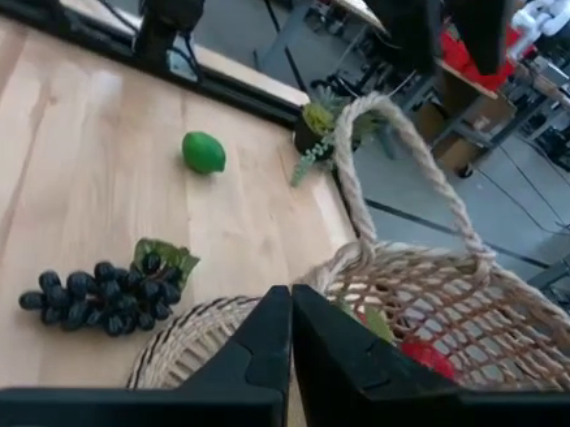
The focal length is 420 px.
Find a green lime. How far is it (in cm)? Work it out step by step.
Position in the image: (203, 154)
Endpoints: (182, 152), (224, 152)
Apparent size = 224 − 182 = 42 px
Physical size ≈ 5.6 cm
Depth = focal length × physical size / apparent size = 420 × 5.6 / 42 = 56.0 cm
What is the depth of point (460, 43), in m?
2.463
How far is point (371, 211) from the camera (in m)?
2.530
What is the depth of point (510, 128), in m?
3.312
